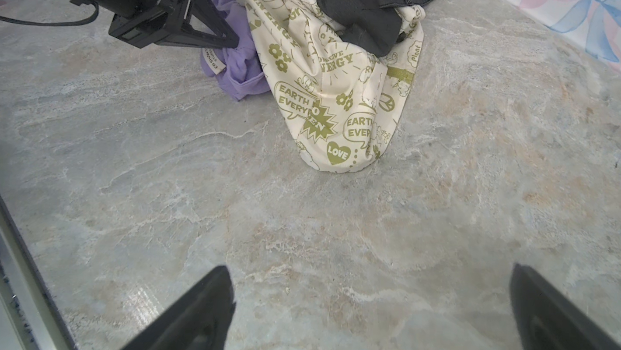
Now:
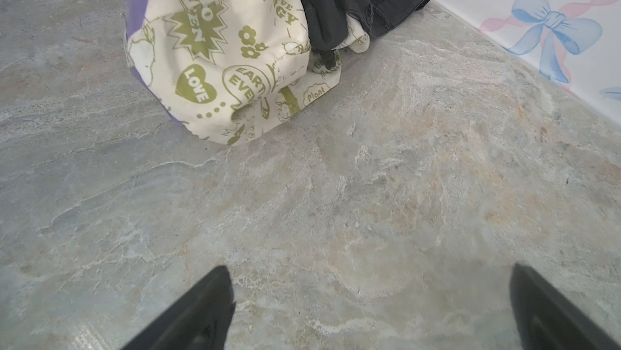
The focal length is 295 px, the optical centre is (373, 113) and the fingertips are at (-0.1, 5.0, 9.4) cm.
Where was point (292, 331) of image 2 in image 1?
[327, 296]
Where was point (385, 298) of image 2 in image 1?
[418, 272]
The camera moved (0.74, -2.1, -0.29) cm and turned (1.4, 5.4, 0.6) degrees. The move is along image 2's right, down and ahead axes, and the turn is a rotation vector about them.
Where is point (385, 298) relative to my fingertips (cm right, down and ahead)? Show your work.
Match in image 1: (418, 272)
Lens distortion: small, but non-square pixels can throw off triangulation
Depth ≈ 31.8 cm
Right of the camera ≈ 1.3 cm
Down from the camera ≈ 18.8 cm
Offset = (right, down, depth) - fingertips = (1.3, 18.8, 31.8) - (-0.1, 5.0, 9.4) = (1.4, 13.8, 22.4) cm
If I closed now, would that point be between the fingertips? no
